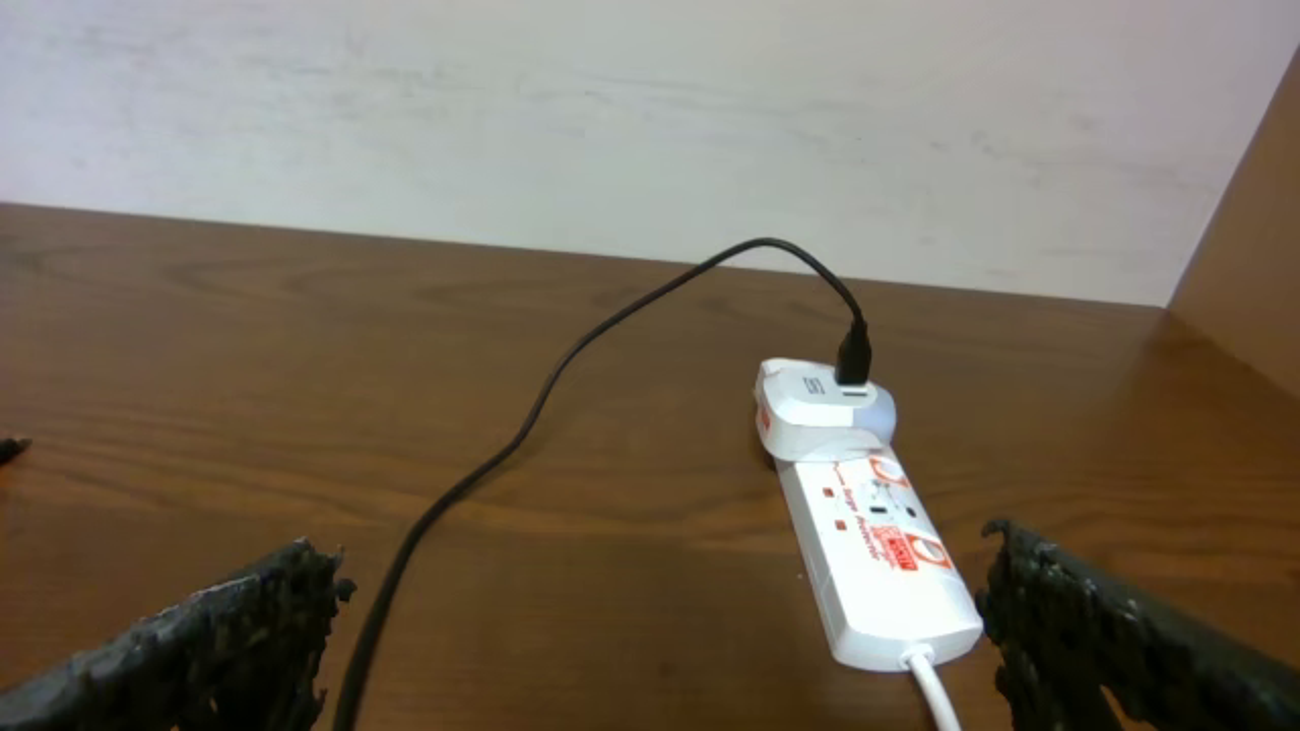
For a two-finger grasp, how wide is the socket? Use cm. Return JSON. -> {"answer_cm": 6.6}
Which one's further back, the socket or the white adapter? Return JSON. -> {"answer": "white adapter"}
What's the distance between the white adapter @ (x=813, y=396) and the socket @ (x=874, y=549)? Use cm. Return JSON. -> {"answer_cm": 8.4}
